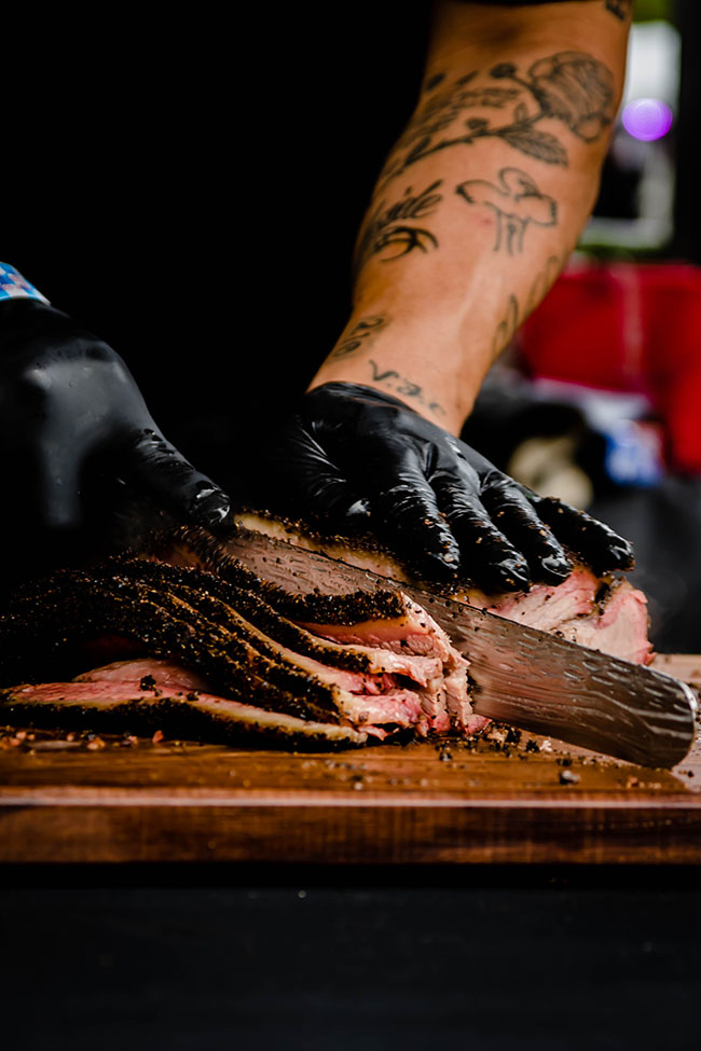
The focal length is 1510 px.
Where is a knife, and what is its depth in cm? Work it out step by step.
Location: (514, 663)
Endpoints: (230, 537), (692, 741)
Size in the image = sqrt((692 - 230)**2 + (741 - 537)**2) = 505 px
Physical size ~ 22.9 cm
Depth = focal length * physical size / size in the image = 1510 * 22.9 / 505 = 68.5 cm
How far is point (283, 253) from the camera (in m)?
0.938
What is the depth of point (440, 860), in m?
0.595
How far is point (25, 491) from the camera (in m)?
0.706
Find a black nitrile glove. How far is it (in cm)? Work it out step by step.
Location: (427, 493)
Endpoints: (285, 431), (628, 567)
Size in the image = sqrt((628 - 285)**2 + (567 - 431)**2) = 369 px
Physical size ~ 17.8 cm
Depth = focal length * physical size / size in the image = 1510 * 17.8 / 369 = 72.8 cm
